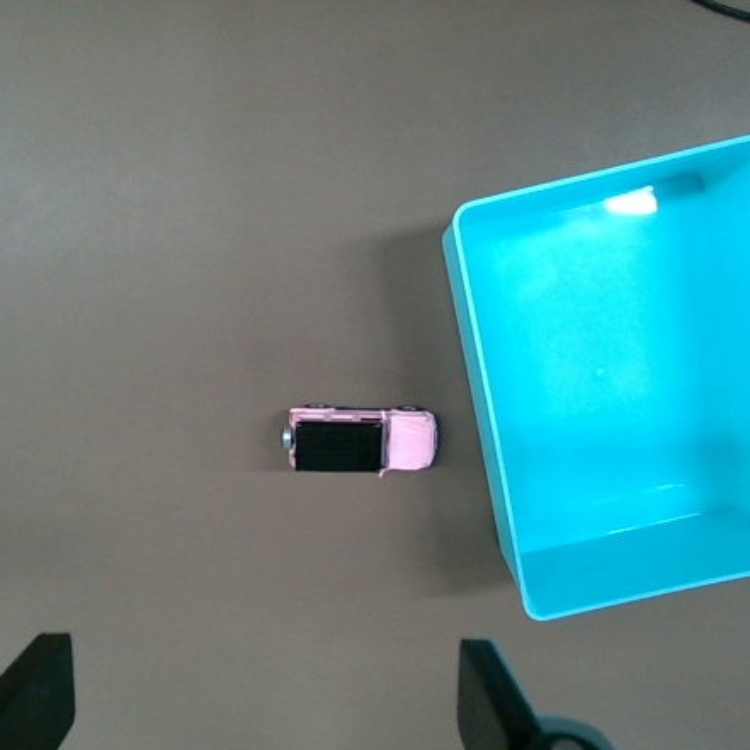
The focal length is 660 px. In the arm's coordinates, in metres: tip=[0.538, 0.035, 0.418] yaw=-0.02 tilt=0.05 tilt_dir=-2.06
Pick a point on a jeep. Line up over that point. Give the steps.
Jeep: pixel (359, 441)
Going straight down, the gripper lands at: (308, 403)
Offset right in the image ~ 0.043 m
Offset up in the image ~ -0.026 m
Image right, in the arm's axes = (cos(yaw), sin(yaw)) = (cos(-0.02), sin(-0.02)) = (1.000, -0.020)
Image up, in the arm's axes = (-sin(yaw), cos(yaw)) = (0.020, 1.000)
Move = offset right * image right + offset up * image up = 0.043 * (1.000, -0.020) + (-0.026) * (0.020, 1.000) = (0.042, -0.027) m
Target = tip + move = (0.538, 0.035) + (0.042, -0.027) = (0.580, 0.008) m
Length of the move = sqrt(0.042**2 + (-0.027)**2) = 0.050 m
Lined up to begin with (within 0.02 m)? 0.050 >= 0.02, so no
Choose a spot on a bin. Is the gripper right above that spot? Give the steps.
Bin: pixel (487, 426)
Going straight down, the gripper lands at: (308, 403)
Offset right in the image ~ 0.142 m
Offset up in the image ~ -0.011 m
Image right, in the arm's axes = (cos(yaw), sin(yaw)) = (cos(-0.02), sin(-0.02)) = (1.000, -0.020)
Image up, in the arm's axes = (-sin(yaw), cos(yaw)) = (0.020, 1.000)
Move = offset right * image right + offset up * image up = 0.142 * (1.000, -0.020) + (-0.011) * (0.020, 1.000) = (0.142, -0.014) m
Target = tip + move = (0.538, 0.035) + (0.142, -0.014) = (0.680, 0.021) m
Length of the move = sqrt(0.142**2 + (-0.014)**2) = 0.143 m
Lined up (within 0.02 m)? 0.143 >= 0.02, so no
